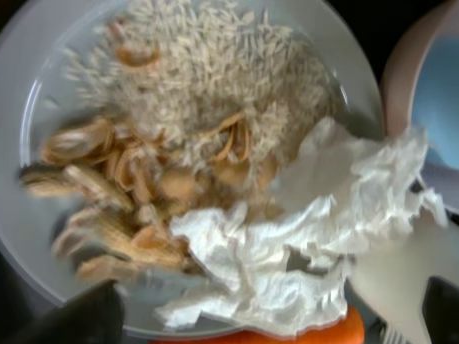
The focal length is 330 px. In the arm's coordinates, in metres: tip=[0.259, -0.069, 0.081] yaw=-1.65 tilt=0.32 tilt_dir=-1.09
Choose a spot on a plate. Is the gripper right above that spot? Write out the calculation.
Plate: pixel (15, 150)
Spot straight below the gripper: (240, 218)
Error right in the picture ≈ -0.094 m
Error up in the picture ≈ 0.032 m
Picture right, in the arm's axes = (cos(yaw), sin(yaw)) = (cos(-1.65), sin(-1.65)) = (-0.079, -0.997)
Picture up, in the arm's axes = (-sin(yaw), cos(yaw)) = (0.997, -0.079)
Move = error right × picture right + error up × picture up = -0.094 × (-0.079, -0.997) + 0.032 × (0.997, -0.079) = (0.039, 0.091) m
New position = tip + move = (0.259, -0.069) + (0.039, 0.091) = (0.298, 0.022) m
Length of the move = √(0.039² + 0.091²) = 0.099 m
Lined up (within 0.02 m)? 0.099 ≥ 0.02, so no
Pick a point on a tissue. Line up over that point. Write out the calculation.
Tissue: pixel (295, 240)
Spot straight below the gripper: (240, 218)
Error right in the picture ≈ 0.024 m
Error up in the picture ≈ -0.008 m
Picture right, in the arm's axes = (cos(yaw), sin(yaw)) = (cos(-1.65), sin(-1.65)) = (-0.079, -0.997)
Picture up, in the arm's axes = (-sin(yaw), cos(yaw)) = (0.997, -0.079)
Move = error right × picture right + error up × picture up = 0.024 × (-0.079, -0.997) + (-0.008) × (0.997, -0.079) = (-0.010, -0.023) m
New position = tip + move = (0.259, -0.069) + (-0.010, -0.023) = (0.249, -0.092) m
Length of the move = √((-0.010)² + (-0.023)²) = 0.025 m
Lined up before the move (within 0.02 m)? 0.025 ≥ 0.02, so no
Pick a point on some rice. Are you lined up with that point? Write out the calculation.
Rice: pixel (206, 91)
Spot straight below the gripper: (240, 218)
Error right in the picture ≈ -0.010 m
Error up in the picture ≈ 0.056 m
Picture right, in the arm's axes = (cos(yaw), sin(yaw)) = (cos(-1.65), sin(-1.65)) = (-0.079, -0.997)
Picture up, in the arm's axes = (-sin(yaw), cos(yaw)) = (0.997, -0.079)
Move = error right × picture right + error up × picture up = -0.010 × (-0.079, -0.997) + 0.056 × (0.997, -0.079) = (0.057, 0.006) m
New position = tip + move = (0.259, -0.069) + (0.057, 0.006) = (0.316, -0.063) m
Length of the move = √(0.057² + 0.006²) = 0.057 m
Lined up (within 0.02 m)? 0.057 ≥ 0.02, so no
